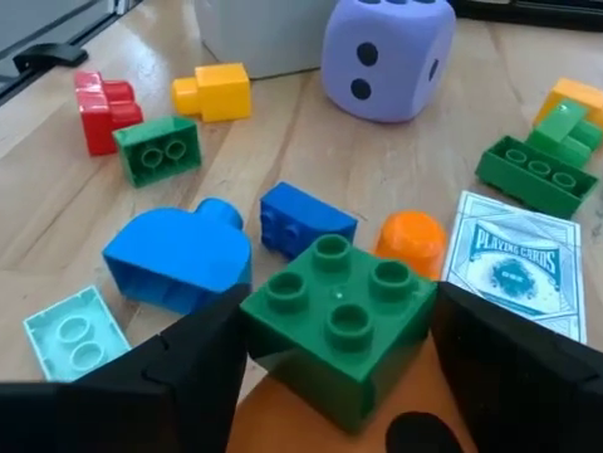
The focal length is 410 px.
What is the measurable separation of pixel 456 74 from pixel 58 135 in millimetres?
353

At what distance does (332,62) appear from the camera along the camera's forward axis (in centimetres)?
30.9

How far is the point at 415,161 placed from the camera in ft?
0.96

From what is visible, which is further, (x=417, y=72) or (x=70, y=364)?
(x=417, y=72)

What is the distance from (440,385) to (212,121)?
27.0 cm

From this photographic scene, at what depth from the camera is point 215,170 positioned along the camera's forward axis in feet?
0.90

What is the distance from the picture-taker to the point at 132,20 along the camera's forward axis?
451 mm

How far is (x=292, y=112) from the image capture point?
331 mm

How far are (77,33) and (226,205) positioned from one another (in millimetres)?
339

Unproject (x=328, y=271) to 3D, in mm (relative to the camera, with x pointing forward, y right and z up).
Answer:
(95, 6, -10)

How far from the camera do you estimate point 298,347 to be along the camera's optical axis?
0.08m

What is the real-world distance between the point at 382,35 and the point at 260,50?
11.4 centimetres

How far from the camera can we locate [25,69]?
0.37 m

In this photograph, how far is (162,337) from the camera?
2.85 inches

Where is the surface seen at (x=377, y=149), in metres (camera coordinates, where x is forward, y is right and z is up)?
(0.301, 0.056, 0.057)

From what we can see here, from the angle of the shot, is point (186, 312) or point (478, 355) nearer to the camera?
point (478, 355)

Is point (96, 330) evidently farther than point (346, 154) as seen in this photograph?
No

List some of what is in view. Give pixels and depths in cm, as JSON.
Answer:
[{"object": "green block", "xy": [334, 302], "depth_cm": 8.9}, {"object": "playing cards", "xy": [513, 272], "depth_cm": 20.0}]
